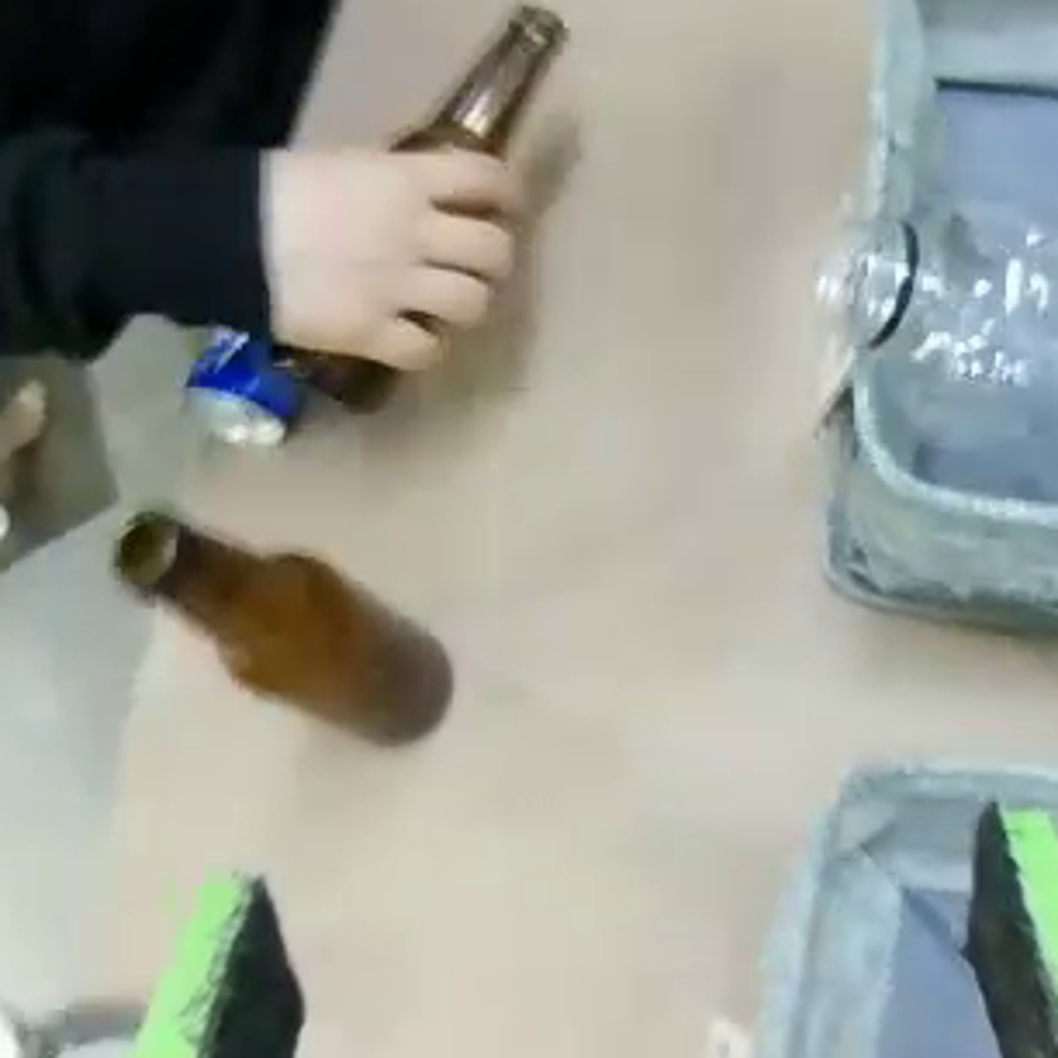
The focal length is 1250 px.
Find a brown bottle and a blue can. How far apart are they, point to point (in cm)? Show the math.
Brown bottle: pixel (299, 630), depth ≈ 41.0 cm
Blue can: pixel (243, 395), depth ≈ 54.2 cm
Gap across the image ≈ 11.0 cm
Depth gap = 54.2 - 41.0 = 13.2 cm
Total distance = √(gap across the image² + depth gap²) = √(11.0² + 13.2²) = 17.2 cm
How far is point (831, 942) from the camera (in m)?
0.425
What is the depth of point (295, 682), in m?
0.424
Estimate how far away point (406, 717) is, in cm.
49.1
